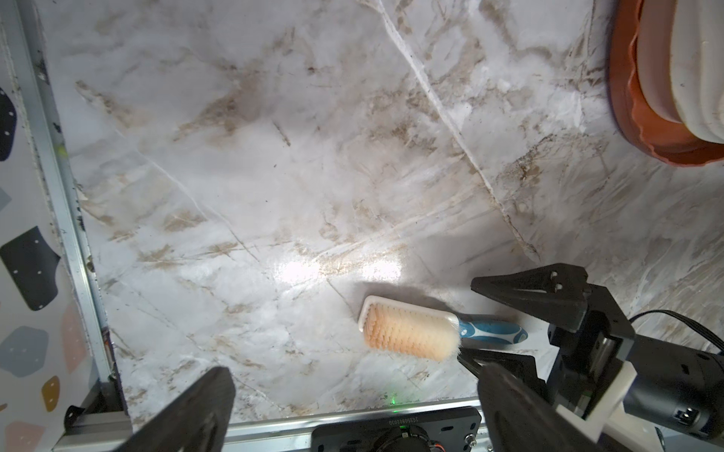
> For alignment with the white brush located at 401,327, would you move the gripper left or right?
right
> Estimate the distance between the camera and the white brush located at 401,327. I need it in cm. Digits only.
22.0
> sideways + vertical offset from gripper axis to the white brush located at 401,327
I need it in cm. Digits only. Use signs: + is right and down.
[3.8, 7.8]
